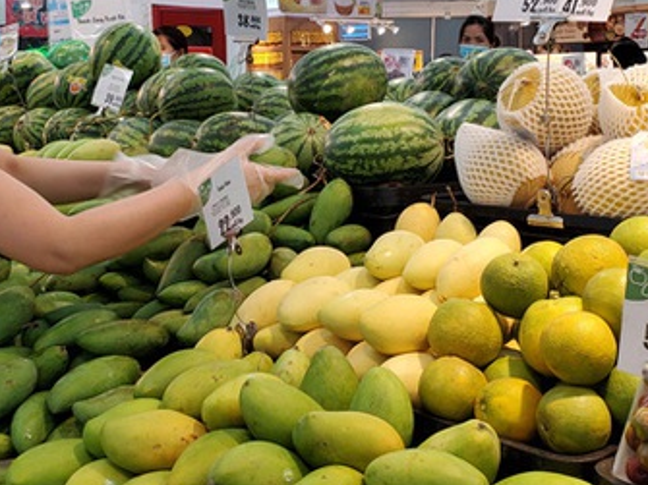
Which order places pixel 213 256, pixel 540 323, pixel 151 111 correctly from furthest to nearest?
pixel 151 111 → pixel 213 256 → pixel 540 323

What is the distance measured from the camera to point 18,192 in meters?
1.58

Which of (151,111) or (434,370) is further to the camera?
(151,111)

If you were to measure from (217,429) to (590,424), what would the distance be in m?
0.59

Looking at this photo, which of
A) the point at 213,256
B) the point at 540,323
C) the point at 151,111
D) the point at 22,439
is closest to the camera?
the point at 540,323

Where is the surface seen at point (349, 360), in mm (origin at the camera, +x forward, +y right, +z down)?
(1725, 45, 214)

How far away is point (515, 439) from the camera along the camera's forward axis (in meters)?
1.45

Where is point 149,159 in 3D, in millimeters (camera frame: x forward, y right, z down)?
(2457, -458, -219)

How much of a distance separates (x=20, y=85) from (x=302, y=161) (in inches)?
68.8

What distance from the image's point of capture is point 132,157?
8.27 ft

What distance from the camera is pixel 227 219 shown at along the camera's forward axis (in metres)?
1.80

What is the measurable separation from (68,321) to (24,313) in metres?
0.13

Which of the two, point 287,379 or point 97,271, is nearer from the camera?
point 287,379

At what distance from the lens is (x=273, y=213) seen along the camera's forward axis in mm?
2347

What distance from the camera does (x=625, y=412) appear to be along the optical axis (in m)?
1.40

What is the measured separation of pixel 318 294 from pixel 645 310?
2.57 ft

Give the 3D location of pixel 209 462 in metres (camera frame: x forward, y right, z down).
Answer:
(1.46, -0.18, 0.34)

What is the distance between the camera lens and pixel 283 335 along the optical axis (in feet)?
6.17

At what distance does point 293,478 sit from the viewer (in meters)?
1.38

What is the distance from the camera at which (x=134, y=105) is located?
3204mm

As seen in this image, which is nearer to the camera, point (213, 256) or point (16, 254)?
point (16, 254)

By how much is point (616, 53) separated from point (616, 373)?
6.02 meters

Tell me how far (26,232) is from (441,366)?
727 mm
